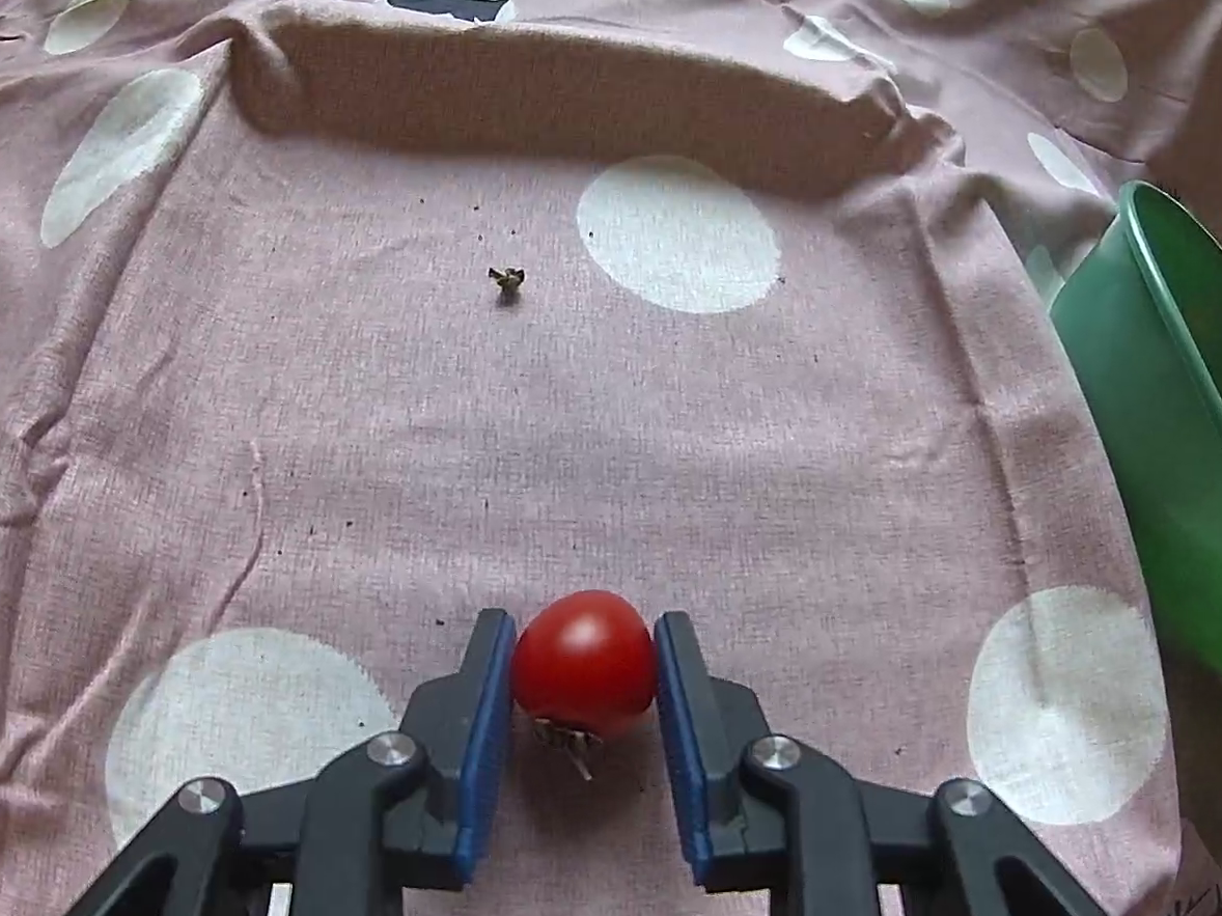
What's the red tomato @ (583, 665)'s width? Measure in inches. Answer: 1.1 in
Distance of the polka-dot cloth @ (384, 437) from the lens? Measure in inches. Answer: 5.6 in
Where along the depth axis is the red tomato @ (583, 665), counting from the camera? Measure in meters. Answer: 0.105 m
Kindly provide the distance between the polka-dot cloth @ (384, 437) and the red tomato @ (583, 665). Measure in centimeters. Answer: 7.2 cm
